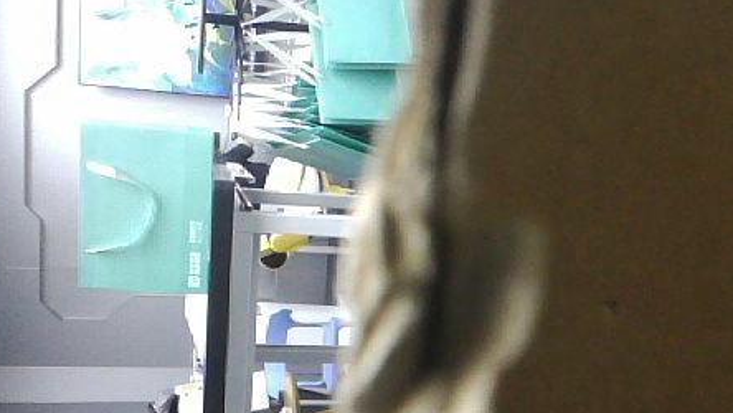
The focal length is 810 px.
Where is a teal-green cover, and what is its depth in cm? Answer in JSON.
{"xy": [146, 172], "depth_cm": 199.1}
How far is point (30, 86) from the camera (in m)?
4.798
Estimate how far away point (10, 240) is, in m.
5.045
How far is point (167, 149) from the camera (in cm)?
198.4
